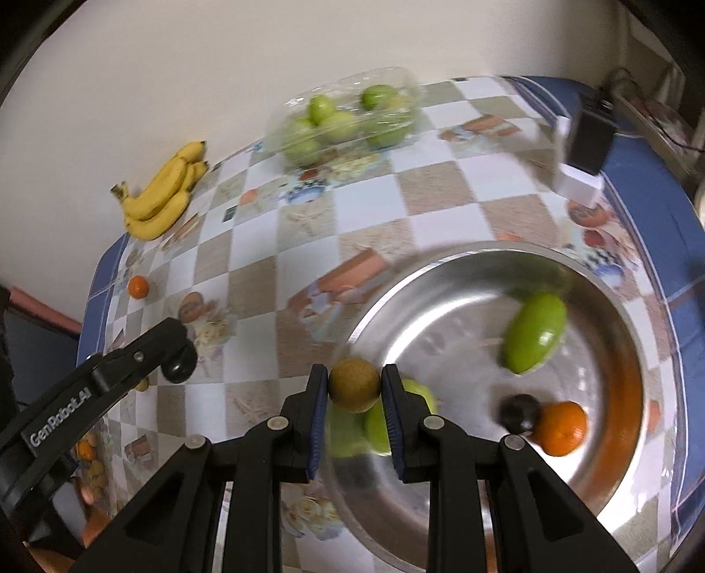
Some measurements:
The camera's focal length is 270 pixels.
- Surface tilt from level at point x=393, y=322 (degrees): 54°
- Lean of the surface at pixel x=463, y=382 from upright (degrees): 89°
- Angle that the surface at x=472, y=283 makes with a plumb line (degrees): 37°
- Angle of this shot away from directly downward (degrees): 30°
